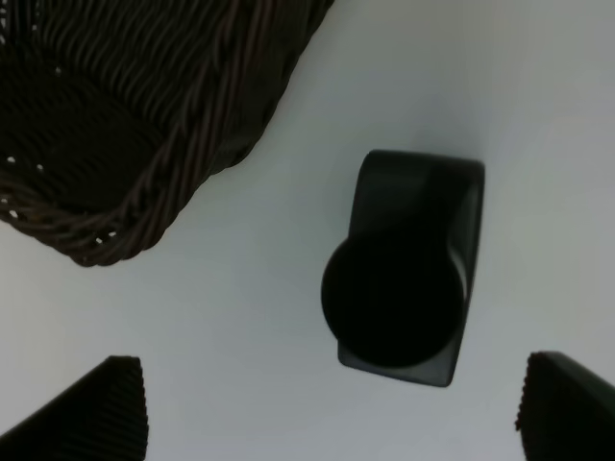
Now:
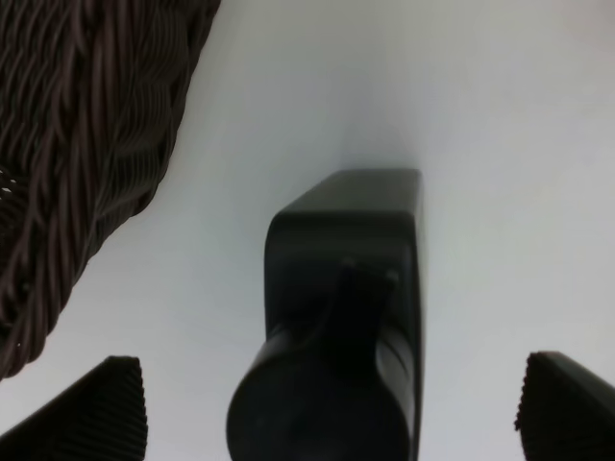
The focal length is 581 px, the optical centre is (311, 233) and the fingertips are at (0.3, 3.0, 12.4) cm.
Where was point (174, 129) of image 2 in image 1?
[277, 99]
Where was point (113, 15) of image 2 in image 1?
out of view
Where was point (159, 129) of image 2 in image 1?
[269, 94]
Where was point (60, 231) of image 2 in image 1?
[198, 141]
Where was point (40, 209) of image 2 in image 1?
[187, 122]
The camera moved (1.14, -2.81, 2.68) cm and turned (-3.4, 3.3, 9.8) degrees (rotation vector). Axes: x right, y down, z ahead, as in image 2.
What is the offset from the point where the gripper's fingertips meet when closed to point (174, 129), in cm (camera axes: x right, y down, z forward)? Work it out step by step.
Match in image 1: (277, 99)
Lens distortion: small
With the camera's turn undone = (277, 99) rotated by (3.4, -3.3, -9.8) degrees = (217, 72)
Parallax in y = 72 - 129 = -57 px
Pixels from centre = 72 - 233 = -161 px
Depth = (focal length * move down - pixels from centre * move ahead) / parallax = (581 * (-2.81) - (-161) * 2.68) / (-57) = (-1632.61 - (-431.48)) / (-57) = -1201.13 / (-57) = 21.1 cm
Right of the camera = (x - centre x) * depth / focal length = (174 - 311) * 21.1 / 581 = -5.0 cm
Down from the camera = (y - centre y) * depth / focal length = (129 - 233) * 21.1 / 581 = -3.8 cm
Offset = (right, down, depth) - fingertips = (-5.0, -3.8, 21.1) - (0.3, 3.0, 12.4) = (-5.3, -6.8, 8.7) cm
Is that point where the fingertips would close? no
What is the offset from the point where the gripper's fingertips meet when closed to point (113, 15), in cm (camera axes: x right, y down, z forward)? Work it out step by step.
Match in image 1: out of view, so can't triangulate
Depth ≈ 12.0 cm
Right of the camera = (x - centre x) * depth / focal length = (113 - 311) * 12.0 / 581 = -4.1 cm
Down from the camera = (y - centre y) * depth / focal length = (15 - 233) * 12.0 / 581 = -4.5 cm
Offset = (right, down, depth) - fingertips = (-4.1, -4.5, 12.0) - (0.3, 3.0, 12.4) = (-4.4, -7.5, -0.4) cm
Is that point where the fingertips would close? no
